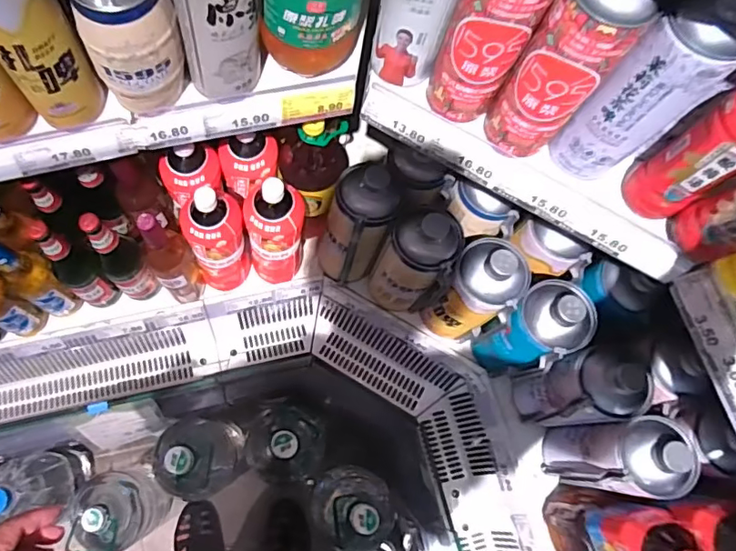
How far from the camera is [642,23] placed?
48.7cm

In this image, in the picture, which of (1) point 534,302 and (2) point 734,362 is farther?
(1) point 534,302

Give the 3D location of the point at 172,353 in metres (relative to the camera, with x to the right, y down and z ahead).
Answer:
(-0.386, 0.153, 0.988)

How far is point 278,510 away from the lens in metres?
1.208

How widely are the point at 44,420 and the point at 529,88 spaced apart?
39.81 inches

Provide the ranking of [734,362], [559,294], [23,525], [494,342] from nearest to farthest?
[23,525], [734,362], [559,294], [494,342]

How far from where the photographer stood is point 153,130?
0.607m

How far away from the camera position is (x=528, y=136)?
2.051 ft

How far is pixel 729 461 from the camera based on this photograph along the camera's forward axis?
0.764m

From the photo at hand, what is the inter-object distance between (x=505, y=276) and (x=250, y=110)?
420 mm

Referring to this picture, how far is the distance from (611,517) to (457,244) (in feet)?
1.415

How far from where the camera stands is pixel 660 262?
2.222 feet

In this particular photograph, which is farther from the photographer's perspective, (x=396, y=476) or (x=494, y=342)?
(x=396, y=476)

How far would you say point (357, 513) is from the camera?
0.937 metres

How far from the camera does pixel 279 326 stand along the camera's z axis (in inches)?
41.35

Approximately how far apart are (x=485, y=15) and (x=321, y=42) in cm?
16.8

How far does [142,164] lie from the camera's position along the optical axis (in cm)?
87.7

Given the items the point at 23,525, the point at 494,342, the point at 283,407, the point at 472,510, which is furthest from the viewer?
the point at 283,407

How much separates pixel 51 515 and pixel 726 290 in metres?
0.727

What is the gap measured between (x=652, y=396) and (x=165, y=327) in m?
0.787

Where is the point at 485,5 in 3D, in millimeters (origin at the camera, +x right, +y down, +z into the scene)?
(101, -244, 510)

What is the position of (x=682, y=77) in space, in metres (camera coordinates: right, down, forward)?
(0.258, -0.165, 0.498)

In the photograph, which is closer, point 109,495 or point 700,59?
point 700,59
